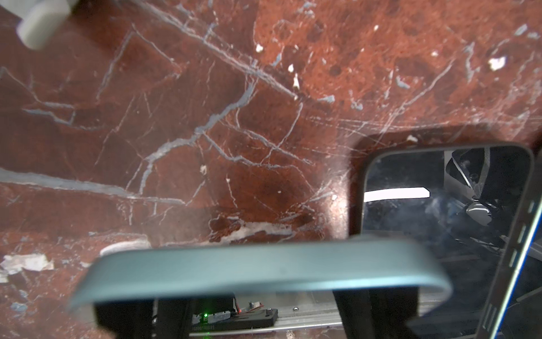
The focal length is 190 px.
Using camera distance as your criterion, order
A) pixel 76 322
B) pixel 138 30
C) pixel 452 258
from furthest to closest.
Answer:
1. pixel 76 322
2. pixel 452 258
3. pixel 138 30

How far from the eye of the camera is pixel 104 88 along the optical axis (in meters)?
0.087

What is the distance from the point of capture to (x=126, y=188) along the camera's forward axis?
0.328 feet

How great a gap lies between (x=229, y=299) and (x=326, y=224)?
6.4 cm

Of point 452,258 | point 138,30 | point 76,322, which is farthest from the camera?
point 76,322

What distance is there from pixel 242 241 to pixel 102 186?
0.079 meters

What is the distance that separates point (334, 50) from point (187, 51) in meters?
0.063

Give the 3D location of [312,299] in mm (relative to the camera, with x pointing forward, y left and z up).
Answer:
(106, -24, -69)

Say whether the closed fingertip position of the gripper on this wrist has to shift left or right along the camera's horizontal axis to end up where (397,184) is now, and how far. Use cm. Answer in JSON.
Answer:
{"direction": "right", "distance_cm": 6.0}

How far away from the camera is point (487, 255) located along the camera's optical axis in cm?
9.9

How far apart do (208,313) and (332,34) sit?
110 millimetres

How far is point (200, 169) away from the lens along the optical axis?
0.096 meters

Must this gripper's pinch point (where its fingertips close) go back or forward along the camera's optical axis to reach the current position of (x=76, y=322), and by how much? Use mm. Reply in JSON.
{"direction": "forward", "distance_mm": 33}

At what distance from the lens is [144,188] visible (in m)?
0.100

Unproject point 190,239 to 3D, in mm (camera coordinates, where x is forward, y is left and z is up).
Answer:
(108, 45, -37)

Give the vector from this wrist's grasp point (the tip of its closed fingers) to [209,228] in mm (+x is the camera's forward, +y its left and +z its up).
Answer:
(11, 33, 20)

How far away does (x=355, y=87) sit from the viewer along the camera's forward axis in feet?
0.278

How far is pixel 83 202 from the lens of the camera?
103 millimetres

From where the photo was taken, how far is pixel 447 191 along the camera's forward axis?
90 millimetres

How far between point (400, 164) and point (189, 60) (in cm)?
10.3

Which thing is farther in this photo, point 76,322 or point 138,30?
point 76,322

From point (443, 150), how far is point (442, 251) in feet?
0.173

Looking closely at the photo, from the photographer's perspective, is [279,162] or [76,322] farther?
[76,322]

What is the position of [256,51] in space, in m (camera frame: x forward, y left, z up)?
(0.082, 0.006, 0.047)

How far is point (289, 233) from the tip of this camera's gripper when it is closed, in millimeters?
24

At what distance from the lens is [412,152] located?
0.272 feet
